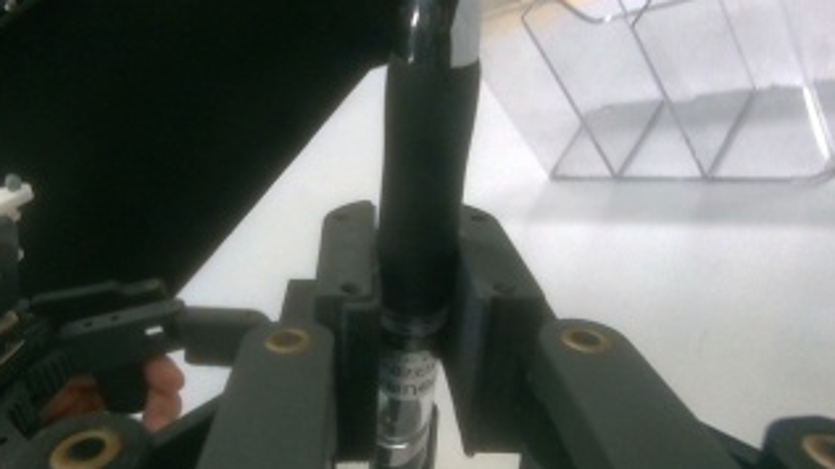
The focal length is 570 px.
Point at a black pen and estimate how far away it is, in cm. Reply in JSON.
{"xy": [435, 59], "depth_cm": 7.3}
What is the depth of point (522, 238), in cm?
28.8
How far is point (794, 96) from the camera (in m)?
0.19
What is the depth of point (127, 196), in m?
1.22
